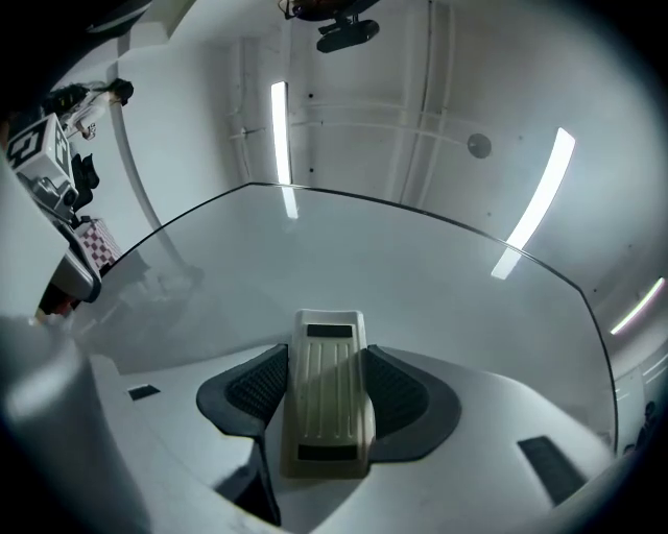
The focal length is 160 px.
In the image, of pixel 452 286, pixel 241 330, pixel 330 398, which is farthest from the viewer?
pixel 452 286

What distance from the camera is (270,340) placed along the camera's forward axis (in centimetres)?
11.6

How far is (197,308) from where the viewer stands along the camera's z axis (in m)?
0.148

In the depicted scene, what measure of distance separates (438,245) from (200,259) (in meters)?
0.411

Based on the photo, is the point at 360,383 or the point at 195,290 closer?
the point at 360,383

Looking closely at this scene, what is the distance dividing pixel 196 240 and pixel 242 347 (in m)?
0.266

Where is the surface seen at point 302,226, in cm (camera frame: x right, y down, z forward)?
(-5.9, -7.3, 28.6)

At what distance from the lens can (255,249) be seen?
231mm

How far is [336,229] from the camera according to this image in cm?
28.3

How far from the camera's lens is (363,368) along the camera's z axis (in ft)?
0.298

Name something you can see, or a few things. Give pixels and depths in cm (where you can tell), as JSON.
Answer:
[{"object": "eraser", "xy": [330, 391], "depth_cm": 8.1}, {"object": "board", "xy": [397, 271]}]

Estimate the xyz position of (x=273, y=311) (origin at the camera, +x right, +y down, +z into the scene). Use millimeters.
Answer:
(-63, 47, 156)

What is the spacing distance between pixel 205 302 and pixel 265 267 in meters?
0.088

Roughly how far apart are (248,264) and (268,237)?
0.231ft

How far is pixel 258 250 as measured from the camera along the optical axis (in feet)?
0.750

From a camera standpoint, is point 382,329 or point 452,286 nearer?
point 382,329

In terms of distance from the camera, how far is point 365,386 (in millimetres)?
84

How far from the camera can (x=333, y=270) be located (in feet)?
0.674
